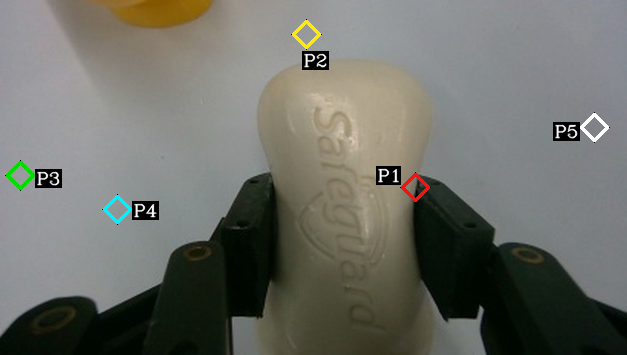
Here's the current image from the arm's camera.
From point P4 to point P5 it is 20.5 centimetres.
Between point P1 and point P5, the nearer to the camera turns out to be point P1.
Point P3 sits 14.0 centimetres from the camera.
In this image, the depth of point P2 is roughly 14.5 centimetres.
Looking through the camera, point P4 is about 13.7 centimetres away.
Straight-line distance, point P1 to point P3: 16.4 centimetres.
